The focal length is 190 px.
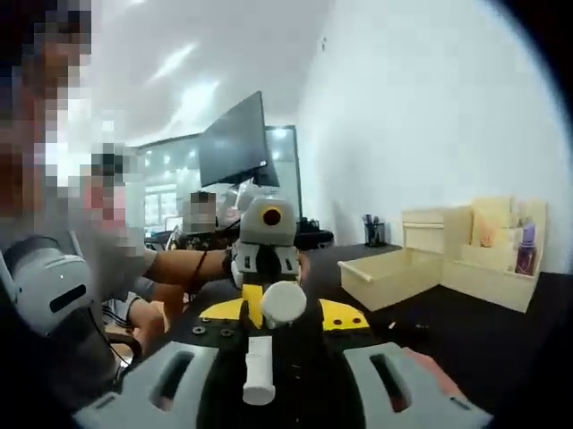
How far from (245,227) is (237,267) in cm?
5.9

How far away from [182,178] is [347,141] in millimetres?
2438

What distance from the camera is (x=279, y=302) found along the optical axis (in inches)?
4.17

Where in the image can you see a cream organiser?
[492, 259]

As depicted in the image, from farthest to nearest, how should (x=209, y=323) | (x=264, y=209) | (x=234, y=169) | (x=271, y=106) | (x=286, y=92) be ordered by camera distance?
1. (x=271, y=106)
2. (x=286, y=92)
3. (x=234, y=169)
4. (x=264, y=209)
5. (x=209, y=323)

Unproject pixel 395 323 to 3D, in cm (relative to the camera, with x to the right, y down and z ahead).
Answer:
(13.5, 13.4, 17.5)

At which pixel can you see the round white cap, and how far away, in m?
(285, 302), 0.107 m

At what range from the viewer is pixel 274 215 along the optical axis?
0.789 feet

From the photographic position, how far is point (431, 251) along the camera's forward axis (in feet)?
0.96

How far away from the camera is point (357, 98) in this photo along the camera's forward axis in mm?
854

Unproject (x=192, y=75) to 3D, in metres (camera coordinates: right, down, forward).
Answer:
(-1.056, -1.588, 1.538)

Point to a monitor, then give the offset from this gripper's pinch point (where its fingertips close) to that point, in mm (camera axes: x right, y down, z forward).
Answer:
(235, 143), offset (-251, -393, 710)

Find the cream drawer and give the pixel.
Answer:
[393, 273]

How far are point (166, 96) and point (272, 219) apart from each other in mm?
2633

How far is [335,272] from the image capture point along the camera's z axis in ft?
1.55

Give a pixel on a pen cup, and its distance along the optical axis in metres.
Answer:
(376,234), 0.747 metres

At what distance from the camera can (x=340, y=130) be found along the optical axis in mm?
1157

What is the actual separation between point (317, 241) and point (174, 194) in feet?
7.46

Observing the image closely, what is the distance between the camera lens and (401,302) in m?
0.24

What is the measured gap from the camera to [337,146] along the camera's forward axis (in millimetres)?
1260

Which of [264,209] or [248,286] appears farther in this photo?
[264,209]

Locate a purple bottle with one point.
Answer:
[525, 248]

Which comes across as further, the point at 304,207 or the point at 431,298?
the point at 304,207
